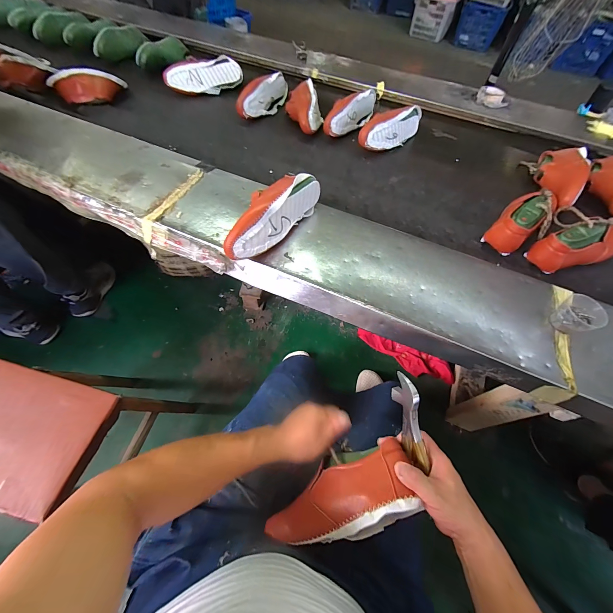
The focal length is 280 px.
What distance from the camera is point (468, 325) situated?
49.6 cm

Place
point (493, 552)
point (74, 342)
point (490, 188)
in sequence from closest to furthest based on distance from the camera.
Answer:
point (493, 552)
point (490, 188)
point (74, 342)

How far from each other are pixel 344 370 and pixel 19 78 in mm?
1492

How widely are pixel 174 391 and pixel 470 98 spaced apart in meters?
1.544

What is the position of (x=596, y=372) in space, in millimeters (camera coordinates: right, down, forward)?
(499, 113, 475)

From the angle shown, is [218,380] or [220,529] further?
[218,380]

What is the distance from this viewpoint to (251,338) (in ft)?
4.008

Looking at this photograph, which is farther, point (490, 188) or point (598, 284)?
point (490, 188)

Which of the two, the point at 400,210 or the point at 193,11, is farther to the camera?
the point at 193,11

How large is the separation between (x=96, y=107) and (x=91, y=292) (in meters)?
0.719

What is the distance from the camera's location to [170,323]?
1204mm

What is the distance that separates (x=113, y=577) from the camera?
240 mm

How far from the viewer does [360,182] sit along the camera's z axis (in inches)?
29.87

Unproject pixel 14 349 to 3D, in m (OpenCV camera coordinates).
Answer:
(-1.222, 0.178, 1.156)

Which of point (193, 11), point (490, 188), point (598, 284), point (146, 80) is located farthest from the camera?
point (193, 11)

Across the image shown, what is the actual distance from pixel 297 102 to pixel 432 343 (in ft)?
2.794

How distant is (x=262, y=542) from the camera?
405mm

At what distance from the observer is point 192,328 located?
120.4cm

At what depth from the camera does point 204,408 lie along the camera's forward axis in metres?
1.056

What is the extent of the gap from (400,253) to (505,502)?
98.1 centimetres

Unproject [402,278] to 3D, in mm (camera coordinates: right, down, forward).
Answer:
(190, -55, 546)

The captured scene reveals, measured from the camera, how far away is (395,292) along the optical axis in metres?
0.530

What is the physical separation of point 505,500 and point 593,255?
84.5cm
